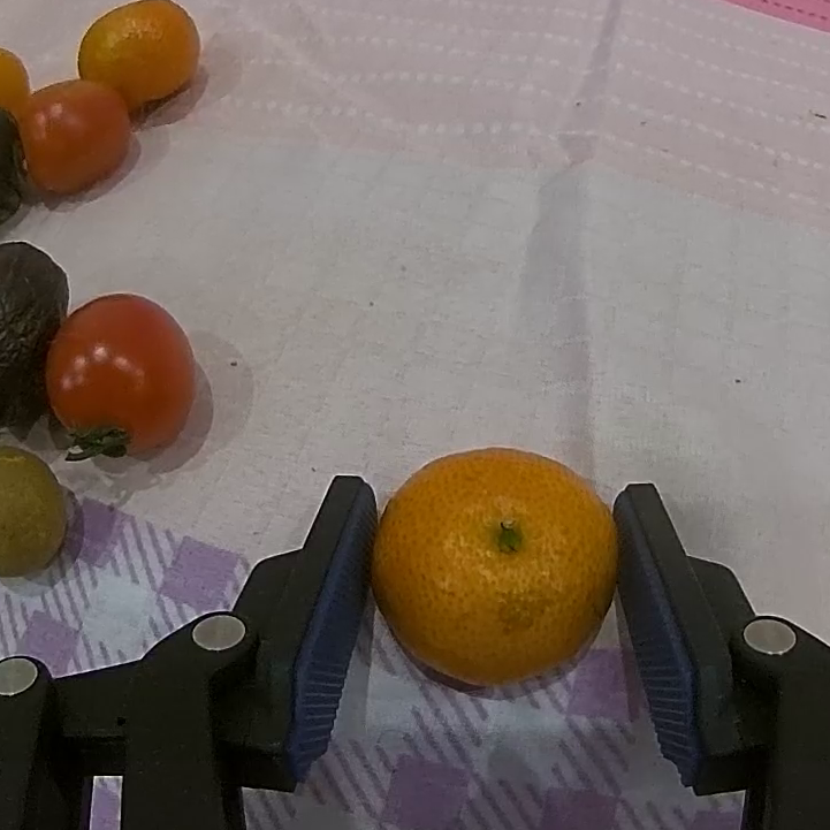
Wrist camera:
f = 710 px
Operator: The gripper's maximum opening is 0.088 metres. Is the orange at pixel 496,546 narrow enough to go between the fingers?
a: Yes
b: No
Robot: a
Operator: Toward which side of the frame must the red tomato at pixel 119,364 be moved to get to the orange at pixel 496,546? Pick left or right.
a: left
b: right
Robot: b
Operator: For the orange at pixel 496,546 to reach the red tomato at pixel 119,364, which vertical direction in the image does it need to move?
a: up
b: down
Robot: a
